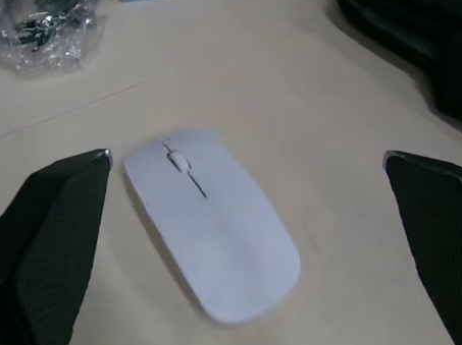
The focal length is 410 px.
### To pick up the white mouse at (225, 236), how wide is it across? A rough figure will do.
6 centimeters.

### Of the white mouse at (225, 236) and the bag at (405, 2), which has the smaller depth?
The white mouse.

